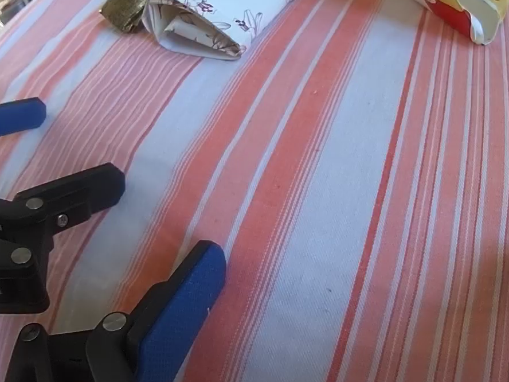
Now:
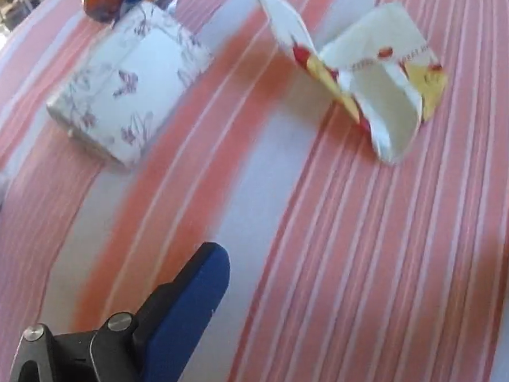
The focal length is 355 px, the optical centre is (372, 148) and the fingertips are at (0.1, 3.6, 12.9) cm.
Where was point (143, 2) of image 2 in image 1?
out of view
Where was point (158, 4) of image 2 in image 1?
out of view
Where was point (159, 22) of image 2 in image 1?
out of view
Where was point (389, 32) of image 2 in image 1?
out of view
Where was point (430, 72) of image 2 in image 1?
out of view
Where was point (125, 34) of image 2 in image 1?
out of view
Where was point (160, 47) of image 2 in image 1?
out of view
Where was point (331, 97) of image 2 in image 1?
[426, 6]
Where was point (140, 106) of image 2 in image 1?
[252, 5]
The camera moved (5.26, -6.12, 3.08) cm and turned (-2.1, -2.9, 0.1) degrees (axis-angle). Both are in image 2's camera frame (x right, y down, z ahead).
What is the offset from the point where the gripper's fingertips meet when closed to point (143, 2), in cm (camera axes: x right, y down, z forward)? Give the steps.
Same point in image 1: out of view, so can't triangulate
Depth by eye ≈ 15.1 cm
Right of the camera ≈ -12.4 cm
Down from the camera ≈ -7.9 cm
Offset = (right, down, depth) - fingertips = (-12.4, -7.9, 15.1) - (0.1, 3.6, 12.9) = (-12.5, -11.5, 2.2) cm
Is that point where the fingertips would close? no
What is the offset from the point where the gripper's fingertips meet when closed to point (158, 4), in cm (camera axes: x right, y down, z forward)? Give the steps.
Same point in image 1: out of view, so can't triangulate
Depth by eye ≈ 15.7 cm
Right of the camera ≈ -11.7 cm
Down from the camera ≈ -7.9 cm
Offset = (right, down, depth) - fingertips = (-11.7, -7.9, 15.7) - (0.1, 3.6, 12.9) = (-11.8, -11.5, 2.8) cm
Is that point where the fingertips would close? no
